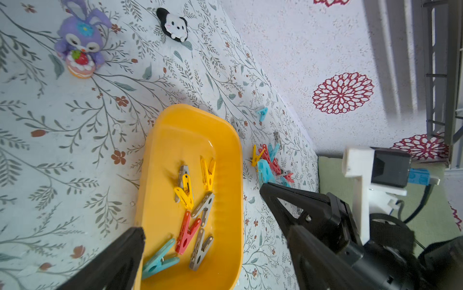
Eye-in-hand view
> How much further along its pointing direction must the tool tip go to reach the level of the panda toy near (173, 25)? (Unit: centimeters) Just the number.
30.2
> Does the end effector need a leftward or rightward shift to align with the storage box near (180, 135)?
left
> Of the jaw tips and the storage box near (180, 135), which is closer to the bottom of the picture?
The jaw tips
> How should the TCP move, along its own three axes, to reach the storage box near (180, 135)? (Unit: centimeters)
left 6.6, then down 2.5, then forward 19.2
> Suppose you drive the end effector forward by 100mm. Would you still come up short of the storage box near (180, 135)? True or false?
True
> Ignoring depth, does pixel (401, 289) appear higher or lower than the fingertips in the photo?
Lower
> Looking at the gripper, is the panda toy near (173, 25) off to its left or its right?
left
